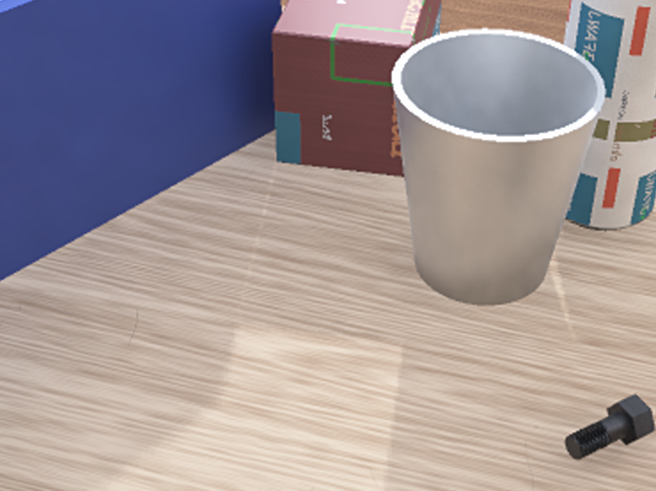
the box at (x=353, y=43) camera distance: 53.5 centimetres
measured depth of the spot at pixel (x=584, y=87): 47.9 centimetres
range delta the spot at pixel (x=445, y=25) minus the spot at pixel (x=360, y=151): 137.8 centimetres
